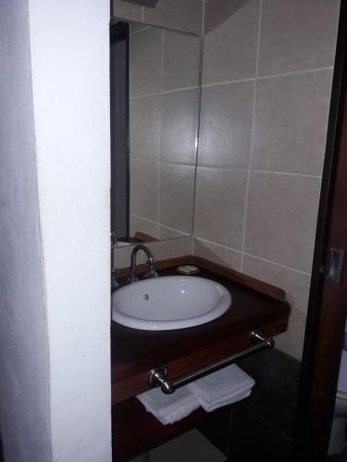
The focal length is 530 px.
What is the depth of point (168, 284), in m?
1.717
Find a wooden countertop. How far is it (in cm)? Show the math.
Location: (192, 338)
Edges: (111, 373), (285, 301)
Span in the image = √((285 − 111)² + (373 − 301)²) = 188 px
Real span ≈ 50.7 cm
Depth = focal length × real span ÷ span in the image = 530 × 50.7 ÷ 188 = 142.9 cm
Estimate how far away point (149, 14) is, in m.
1.693
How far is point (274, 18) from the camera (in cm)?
153.9
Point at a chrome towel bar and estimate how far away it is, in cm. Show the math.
Location: (196, 374)
Edges: (150, 387), (273, 340)
Span in the image = √((273 − 150)² + (387 − 340)²) = 132 px
Real span ≈ 34.2 cm
Depth = focal length × real span ÷ span in the image = 530 × 34.2 ÷ 132 = 137.3 cm
